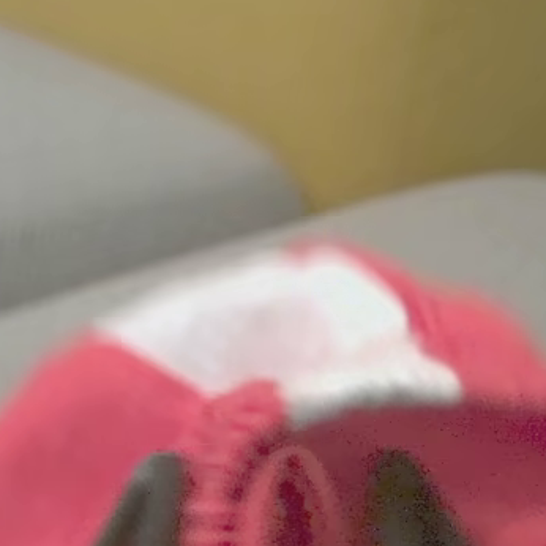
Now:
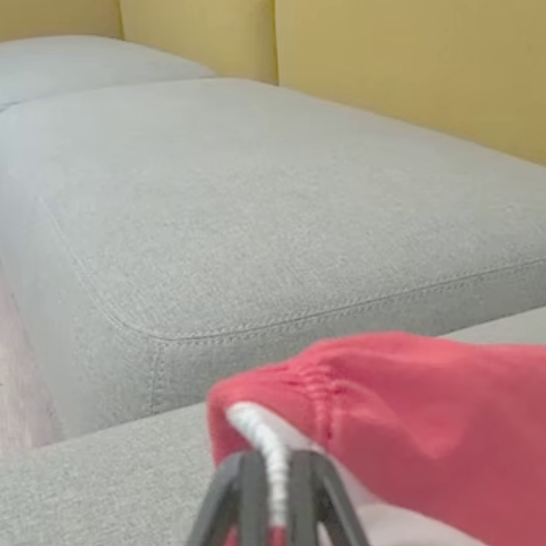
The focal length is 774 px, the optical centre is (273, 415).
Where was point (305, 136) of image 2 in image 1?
out of view
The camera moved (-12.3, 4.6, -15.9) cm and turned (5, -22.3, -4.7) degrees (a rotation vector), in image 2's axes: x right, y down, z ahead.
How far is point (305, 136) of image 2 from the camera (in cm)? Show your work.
Match in image 1: out of view, so can't triangulate
Estimated depth ~ 96.3 cm
